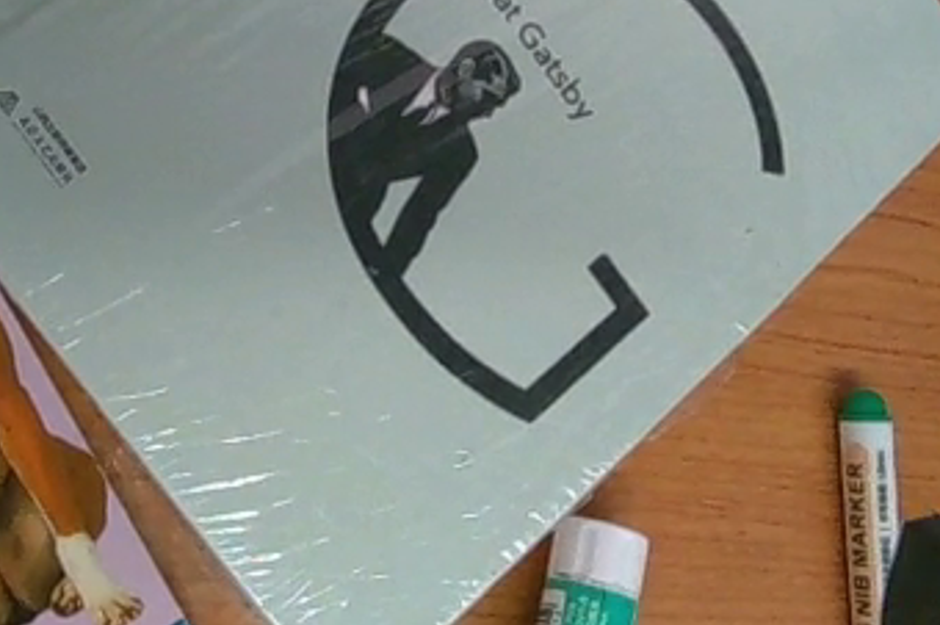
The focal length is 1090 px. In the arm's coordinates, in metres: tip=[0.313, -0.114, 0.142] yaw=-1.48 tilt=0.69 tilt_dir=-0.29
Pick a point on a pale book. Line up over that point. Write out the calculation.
Pale book: at (452, 161)
Spot straight below the gripper: (215, 495)
Gap right in the picture ≈ 0.046 m
Gap up in the picture ≈ 0.065 m
Picture right, in the arm's axes = (cos(yaw), sin(yaw)) = (cos(-1.48), sin(-1.48)) = (0.091, -0.996)
Picture up, in the arm's axes = (-sin(yaw), cos(yaw)) = (0.996, 0.091)
Move = gap right · picture right + gap up · picture up = 0.046 · (0.091, -0.996) + 0.065 · (0.996, 0.091) = (0.069, -0.040) m
New position = tip + move = (0.313, -0.114) + (0.069, -0.040) = (0.382, -0.154) m
Distance to move = √(0.069² + (-0.040)²) = 0.080 m
Lined up before the move (within 0.02 m)? 0.080 ≥ 0.02, so no
